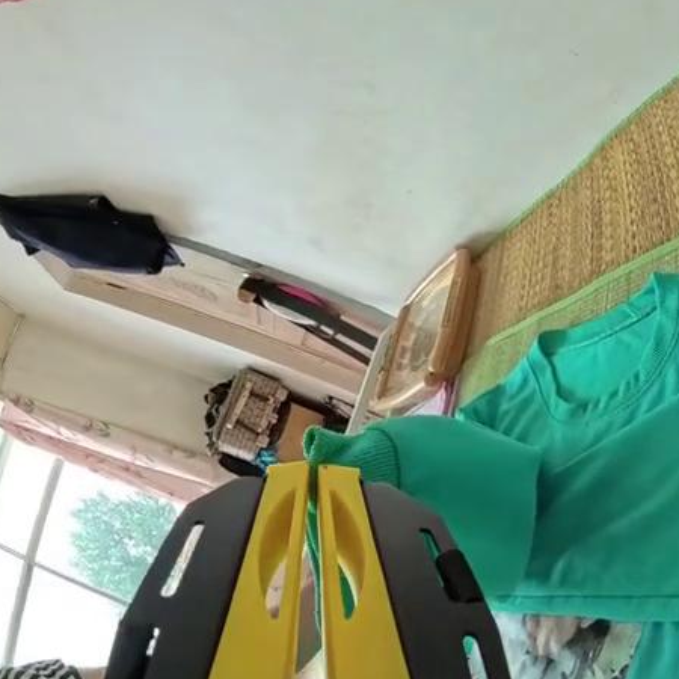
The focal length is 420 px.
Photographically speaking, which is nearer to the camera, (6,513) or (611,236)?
(611,236)

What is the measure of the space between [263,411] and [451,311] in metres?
2.098

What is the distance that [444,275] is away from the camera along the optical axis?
117.2cm

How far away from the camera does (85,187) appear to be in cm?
137.3

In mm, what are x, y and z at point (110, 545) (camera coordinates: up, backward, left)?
(-1826, -3316, 2198)

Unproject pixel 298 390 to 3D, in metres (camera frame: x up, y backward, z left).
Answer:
(-0.364, -3.124, 0.306)

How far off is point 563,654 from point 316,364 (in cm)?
243.1

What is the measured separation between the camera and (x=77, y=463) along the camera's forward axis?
3292mm

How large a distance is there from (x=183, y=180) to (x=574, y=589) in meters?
1.351

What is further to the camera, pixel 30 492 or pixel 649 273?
pixel 30 492

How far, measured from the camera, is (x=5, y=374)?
3418mm

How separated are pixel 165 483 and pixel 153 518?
1.403 feet

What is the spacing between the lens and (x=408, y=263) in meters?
1.288

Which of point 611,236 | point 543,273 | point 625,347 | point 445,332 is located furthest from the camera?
point 445,332

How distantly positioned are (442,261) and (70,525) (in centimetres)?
406.2

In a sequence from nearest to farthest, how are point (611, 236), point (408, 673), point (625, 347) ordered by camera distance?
1. point (408, 673)
2. point (625, 347)
3. point (611, 236)

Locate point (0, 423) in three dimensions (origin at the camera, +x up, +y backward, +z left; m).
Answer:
(-0.564, -3.244, 3.230)

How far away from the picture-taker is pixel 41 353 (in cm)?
354.7

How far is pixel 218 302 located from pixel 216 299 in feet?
0.167

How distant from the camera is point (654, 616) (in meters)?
0.245

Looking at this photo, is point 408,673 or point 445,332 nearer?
point 408,673

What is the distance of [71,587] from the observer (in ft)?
10.270

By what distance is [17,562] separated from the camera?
10.168 ft
